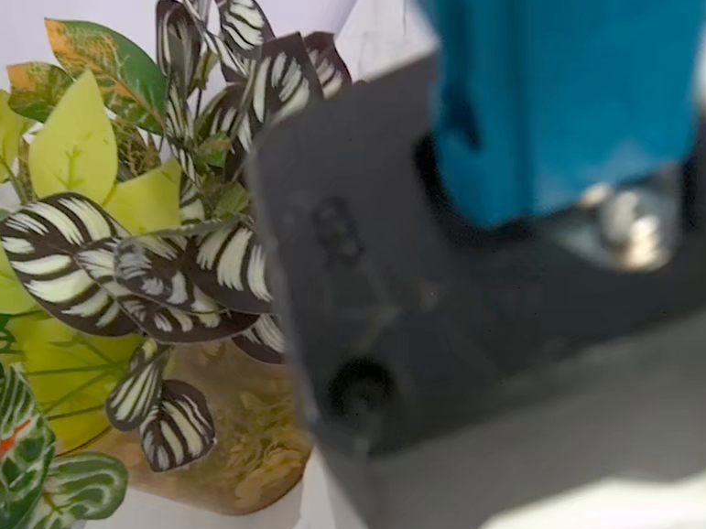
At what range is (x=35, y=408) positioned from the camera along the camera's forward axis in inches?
8.02

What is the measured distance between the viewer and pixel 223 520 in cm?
42.4

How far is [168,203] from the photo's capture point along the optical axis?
245 mm

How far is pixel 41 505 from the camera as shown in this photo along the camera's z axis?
8.37 inches

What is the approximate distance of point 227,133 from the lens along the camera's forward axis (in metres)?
0.239

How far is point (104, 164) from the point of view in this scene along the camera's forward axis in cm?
23.2

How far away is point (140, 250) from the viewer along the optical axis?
0.188 metres

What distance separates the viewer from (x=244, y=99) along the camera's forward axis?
0.770 ft

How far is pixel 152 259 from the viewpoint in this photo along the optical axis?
0.193 metres

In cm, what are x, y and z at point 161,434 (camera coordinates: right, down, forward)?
(-7.4, 6.2, 22.9)
